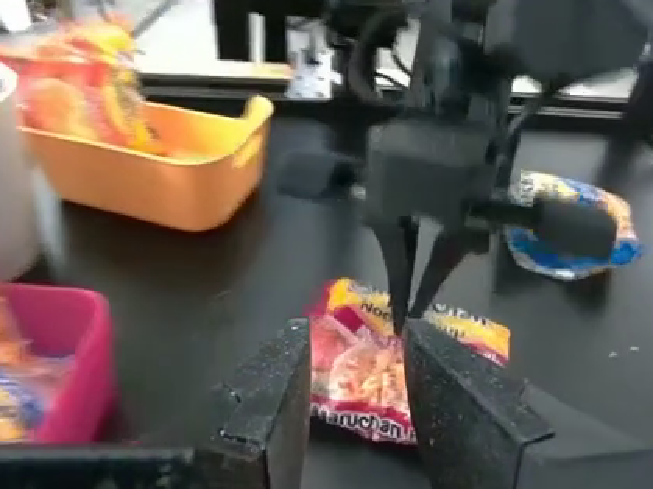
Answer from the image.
Of the spot at pixel (600,271) and the spot at pixel (209,94), which one is farther from the camera?
[1] the spot at pixel (600,271)
[2] the spot at pixel (209,94)
Answer:
[2] the spot at pixel (209,94)
How far would I have to move to get from the spot at pixel (134,467) to the spot at pixel (550,296) in a straight line?
[1] 75.7 cm
[2] 12.2 cm
[3] 41.2 cm
[4] 22.5 cm
Answer:
[3] 41.2 cm
Is the spot at pixel (388,316) more distant from the camera than 60 cm?
[1] No
[2] Yes
Answer:
[1] No
From where the camera is, is the spot at pixel (550,296) the more distant one compared to the spot at pixel (507,207)?
[1] Yes
[2] No
Answer:
[1] Yes
depth of the spot at pixel (134,467)
[1] 5.9 cm
[2] 3.4 cm
[3] 10.1 cm
Answer:
[2] 3.4 cm
Measure the straight-line distance from the spot at pixel (209,94) to the spot at pixel (388,316).
[1] 11.0 cm
[2] 17.4 cm
[3] 43.8 cm
[4] 27.6 cm
Answer:
[3] 43.8 cm
From the spot at pixel (600,271), how far is the spot at pixel (507,207)?
[1] 20.5 cm
[2] 13.2 cm
[3] 8.4 cm
[4] 32.0 cm
Answer:
[1] 20.5 cm
What's the camera's distance to the spot at pixel (117,179)?
[1] 80.1 cm
[2] 10.9 cm
[3] 21.2 cm
[4] 41.2 cm
Answer:
[4] 41.2 cm
